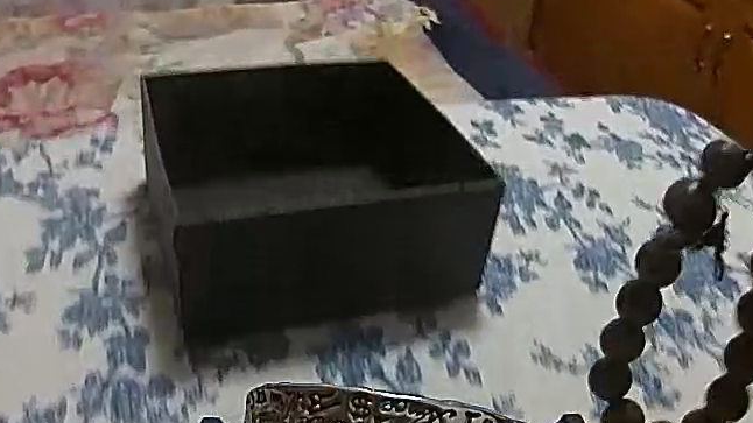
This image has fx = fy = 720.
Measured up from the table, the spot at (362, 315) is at 0.0 centimetres.
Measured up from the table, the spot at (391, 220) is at 4.6 centimetres.
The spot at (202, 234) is 5.1 centimetres above the table.
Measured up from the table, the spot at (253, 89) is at 4.5 centimetres.
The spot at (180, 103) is 4.2 centimetres above the table.
